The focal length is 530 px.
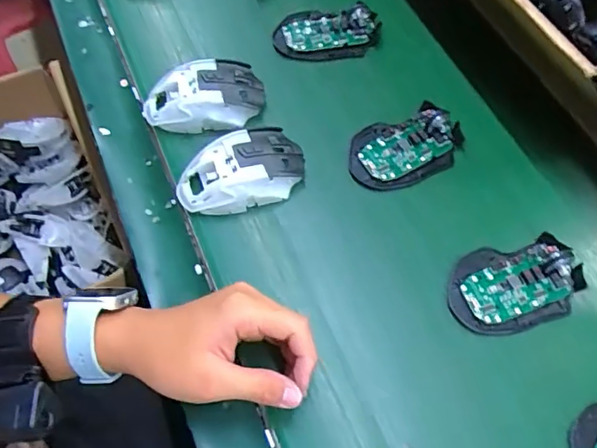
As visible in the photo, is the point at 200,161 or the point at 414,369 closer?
the point at 414,369

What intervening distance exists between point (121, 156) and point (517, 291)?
0.369 meters

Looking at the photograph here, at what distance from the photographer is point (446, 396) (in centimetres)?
40.0

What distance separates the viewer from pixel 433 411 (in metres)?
0.397

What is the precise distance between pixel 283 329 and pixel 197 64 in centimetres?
28.2

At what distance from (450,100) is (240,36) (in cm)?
23.6

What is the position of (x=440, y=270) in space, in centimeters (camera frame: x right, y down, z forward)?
(12.0, 4.0, 44.5)

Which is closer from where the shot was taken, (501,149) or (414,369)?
(414,369)

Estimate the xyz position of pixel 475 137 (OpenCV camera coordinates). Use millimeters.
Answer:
(173, -84, 512)

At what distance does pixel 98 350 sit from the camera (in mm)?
360

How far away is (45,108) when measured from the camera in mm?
834

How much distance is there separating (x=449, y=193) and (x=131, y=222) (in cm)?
28.6

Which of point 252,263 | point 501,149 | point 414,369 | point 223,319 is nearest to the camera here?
point 223,319

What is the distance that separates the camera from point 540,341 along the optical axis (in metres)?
0.418

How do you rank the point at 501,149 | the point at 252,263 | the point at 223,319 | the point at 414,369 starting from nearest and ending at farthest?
the point at 223,319 → the point at 414,369 → the point at 252,263 → the point at 501,149

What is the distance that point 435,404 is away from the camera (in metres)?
0.399

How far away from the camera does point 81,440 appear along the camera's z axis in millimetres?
510

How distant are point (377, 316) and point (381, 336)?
0.016 m

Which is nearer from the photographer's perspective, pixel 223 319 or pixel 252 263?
pixel 223 319

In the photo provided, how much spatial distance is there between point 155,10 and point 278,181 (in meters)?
0.288

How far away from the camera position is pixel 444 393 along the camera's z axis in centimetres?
40.1

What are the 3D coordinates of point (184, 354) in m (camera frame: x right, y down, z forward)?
(-0.072, 0.084, 0.338)

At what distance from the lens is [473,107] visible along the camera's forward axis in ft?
1.747
